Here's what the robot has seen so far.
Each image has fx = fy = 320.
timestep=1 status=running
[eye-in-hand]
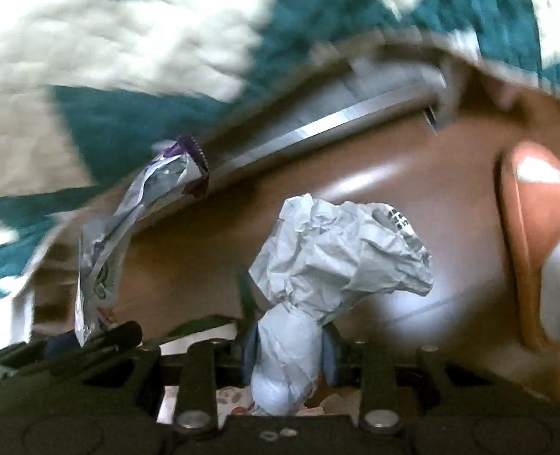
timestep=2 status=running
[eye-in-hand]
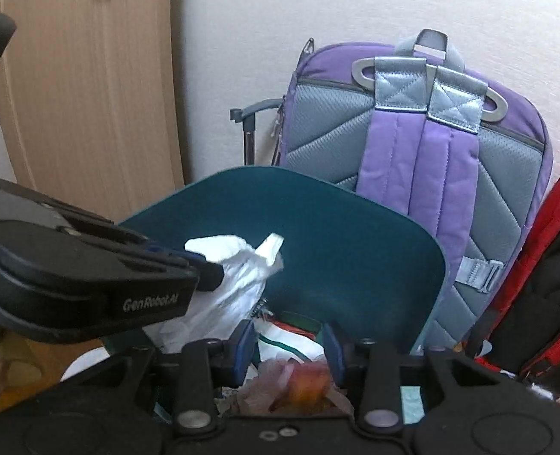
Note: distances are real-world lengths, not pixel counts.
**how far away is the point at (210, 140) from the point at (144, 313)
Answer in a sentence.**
The vector from the point at (144, 313) to the point at (210, 140) has a length of 24.5 inches.

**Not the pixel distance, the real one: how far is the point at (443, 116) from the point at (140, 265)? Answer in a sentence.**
Going straight from the point at (443, 116) to the point at (140, 265) covers 10.4 inches.

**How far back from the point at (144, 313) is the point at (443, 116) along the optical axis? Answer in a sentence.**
The extra depth of the point at (443, 116) over the point at (144, 313) is 5.9 inches.

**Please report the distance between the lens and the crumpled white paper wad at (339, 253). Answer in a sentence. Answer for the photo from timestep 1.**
Relative to the camera, the crumpled white paper wad at (339, 253) sits at a depth of 4.6 inches.

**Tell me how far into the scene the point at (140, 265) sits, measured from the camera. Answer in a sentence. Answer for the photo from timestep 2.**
Looking through the camera, the point at (140, 265) is about 4.1 inches away.

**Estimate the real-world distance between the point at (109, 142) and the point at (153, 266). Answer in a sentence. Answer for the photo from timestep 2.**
Taking depth into account, the point at (109, 142) and the point at (153, 266) are 26.3 inches apart.

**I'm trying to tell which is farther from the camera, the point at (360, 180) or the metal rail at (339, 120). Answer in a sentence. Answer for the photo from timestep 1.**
Of the point at (360, 180) and the metal rail at (339, 120), the more remote from the camera is the point at (360, 180).

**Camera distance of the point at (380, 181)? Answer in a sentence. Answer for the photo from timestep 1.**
The distance between the lens and the point at (380, 181) is 15.2 inches.

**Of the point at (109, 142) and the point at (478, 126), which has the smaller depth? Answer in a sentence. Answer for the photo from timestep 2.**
Between the point at (109, 142) and the point at (478, 126), the one that comes first in depth is the point at (478, 126).

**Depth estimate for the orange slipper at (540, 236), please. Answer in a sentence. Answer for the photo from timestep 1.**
Seen from the camera, the orange slipper at (540, 236) lies at a depth of 10.4 inches.

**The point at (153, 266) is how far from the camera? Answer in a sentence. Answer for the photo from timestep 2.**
Seen from the camera, the point at (153, 266) lies at a depth of 4.3 inches.

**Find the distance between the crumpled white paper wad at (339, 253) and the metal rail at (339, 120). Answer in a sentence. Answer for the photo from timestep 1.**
From the crumpled white paper wad at (339, 253) to the metal rail at (339, 120) it is 9.2 inches.

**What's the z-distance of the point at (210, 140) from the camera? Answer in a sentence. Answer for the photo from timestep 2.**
From the lens, the point at (210, 140) is about 26.3 inches away.

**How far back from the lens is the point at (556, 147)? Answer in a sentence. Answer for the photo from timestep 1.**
The camera is separated from the point at (556, 147) by 12.2 inches.

